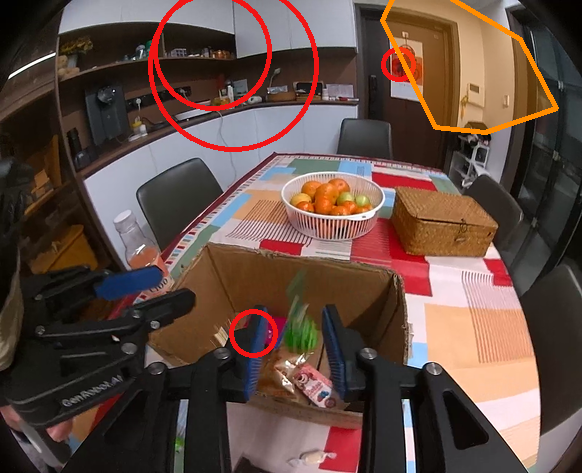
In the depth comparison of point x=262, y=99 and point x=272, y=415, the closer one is point x=272, y=415.
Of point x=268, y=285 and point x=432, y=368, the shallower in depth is point x=432, y=368.
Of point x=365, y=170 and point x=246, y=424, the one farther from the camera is point x=365, y=170.
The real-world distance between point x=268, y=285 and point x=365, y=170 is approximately 29.6 inches.
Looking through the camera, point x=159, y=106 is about 45.7 inches away.
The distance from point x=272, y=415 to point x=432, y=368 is 10.0 inches.
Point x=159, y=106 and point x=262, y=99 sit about 39.5 inches from each other.
